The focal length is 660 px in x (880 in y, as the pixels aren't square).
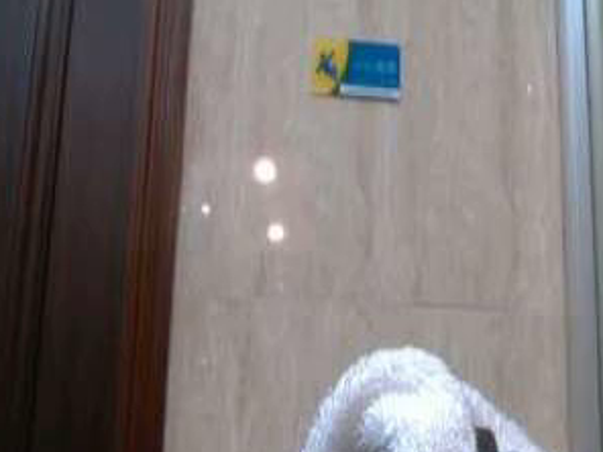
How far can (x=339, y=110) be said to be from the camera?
912 mm

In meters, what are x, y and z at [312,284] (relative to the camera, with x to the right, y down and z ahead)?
(0.018, 0.057, 0.873)

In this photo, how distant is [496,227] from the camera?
880mm

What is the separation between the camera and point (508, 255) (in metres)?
0.873

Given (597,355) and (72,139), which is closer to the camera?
(597,355)

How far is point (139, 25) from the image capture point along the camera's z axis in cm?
90.5

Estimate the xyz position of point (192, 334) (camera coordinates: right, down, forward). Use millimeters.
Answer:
(-133, 103, 865)

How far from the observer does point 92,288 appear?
96.9 centimetres

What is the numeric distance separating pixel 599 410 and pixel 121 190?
0.695 m

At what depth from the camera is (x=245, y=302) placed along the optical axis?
34.27 inches

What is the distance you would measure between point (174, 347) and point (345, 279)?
22.4cm

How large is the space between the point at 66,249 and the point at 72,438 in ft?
0.637

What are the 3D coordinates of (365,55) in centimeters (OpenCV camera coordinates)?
(9.2, -17.9, 92.6)

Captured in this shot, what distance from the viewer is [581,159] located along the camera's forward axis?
877 millimetres

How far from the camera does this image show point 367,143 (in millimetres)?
904

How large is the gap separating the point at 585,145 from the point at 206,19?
541mm

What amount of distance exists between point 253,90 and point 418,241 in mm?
271

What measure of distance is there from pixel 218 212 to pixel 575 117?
0.503 metres

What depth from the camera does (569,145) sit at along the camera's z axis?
88.9 centimetres
